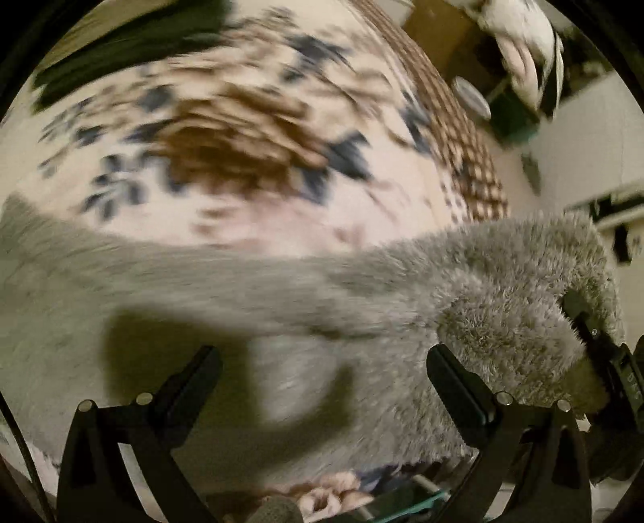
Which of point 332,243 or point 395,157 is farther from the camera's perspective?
point 395,157

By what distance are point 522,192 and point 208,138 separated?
1.93m

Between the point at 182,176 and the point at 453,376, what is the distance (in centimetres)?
20.4

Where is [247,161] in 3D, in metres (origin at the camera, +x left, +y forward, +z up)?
(0.058, 0.169, 0.086)

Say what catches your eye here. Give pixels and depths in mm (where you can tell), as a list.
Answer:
- pants (282, 298)
- floral bed cover (242, 141): 170 mm

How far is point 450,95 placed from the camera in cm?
27.7

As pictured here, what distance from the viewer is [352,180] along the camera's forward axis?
0.644 feet

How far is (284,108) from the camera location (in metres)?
0.19

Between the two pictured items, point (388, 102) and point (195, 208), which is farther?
point (388, 102)

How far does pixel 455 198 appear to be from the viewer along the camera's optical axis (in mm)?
232

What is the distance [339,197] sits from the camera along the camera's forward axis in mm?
190

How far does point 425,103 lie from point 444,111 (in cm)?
3.8

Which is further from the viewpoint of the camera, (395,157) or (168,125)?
(395,157)

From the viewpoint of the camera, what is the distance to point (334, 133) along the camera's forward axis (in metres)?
0.20

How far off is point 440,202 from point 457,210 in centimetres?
2.5

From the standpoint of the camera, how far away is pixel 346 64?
0.729 ft

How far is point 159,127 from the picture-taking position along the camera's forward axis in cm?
14.7

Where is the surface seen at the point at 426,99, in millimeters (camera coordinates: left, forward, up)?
(-139, 250, 234)
